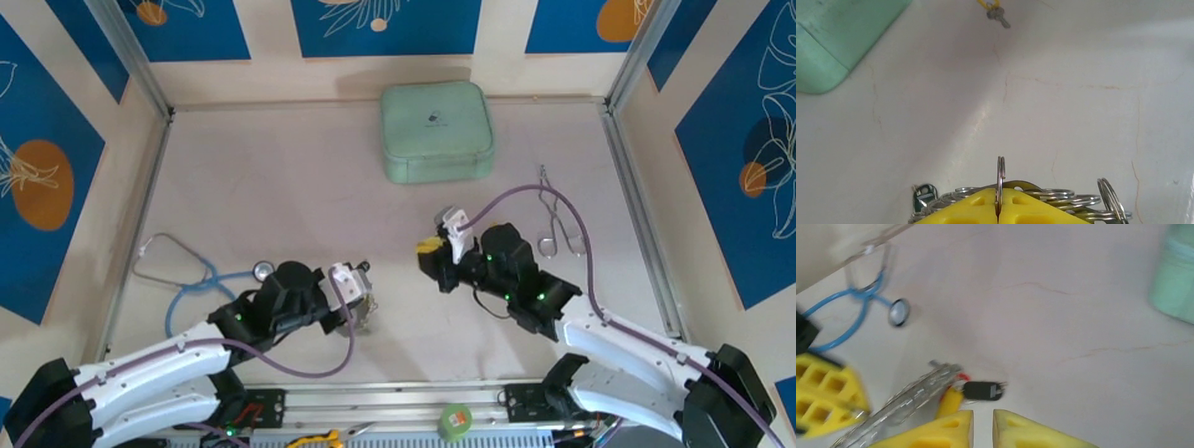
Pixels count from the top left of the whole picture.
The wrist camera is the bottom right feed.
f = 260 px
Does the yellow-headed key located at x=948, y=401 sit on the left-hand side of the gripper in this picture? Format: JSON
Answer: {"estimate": true}
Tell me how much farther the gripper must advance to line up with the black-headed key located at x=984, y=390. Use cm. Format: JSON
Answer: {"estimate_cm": 16.7}
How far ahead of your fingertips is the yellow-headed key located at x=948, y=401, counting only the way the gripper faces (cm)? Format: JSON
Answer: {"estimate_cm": 16.0}
